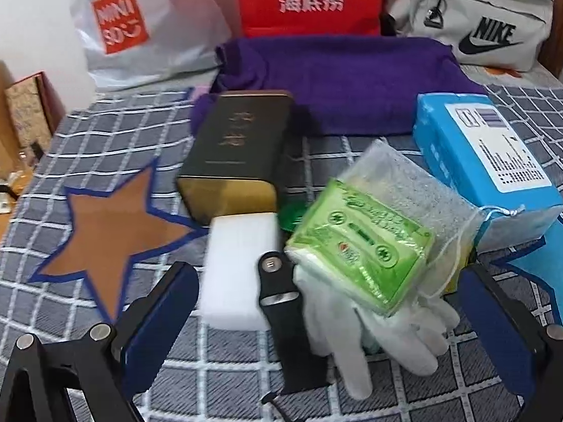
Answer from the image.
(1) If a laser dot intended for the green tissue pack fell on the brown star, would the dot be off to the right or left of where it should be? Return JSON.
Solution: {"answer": "left"}
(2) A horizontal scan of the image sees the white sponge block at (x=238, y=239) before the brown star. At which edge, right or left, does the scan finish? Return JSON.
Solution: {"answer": "left"}
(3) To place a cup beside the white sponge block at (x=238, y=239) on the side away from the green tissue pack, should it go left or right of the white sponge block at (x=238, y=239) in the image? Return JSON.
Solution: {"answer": "left"}
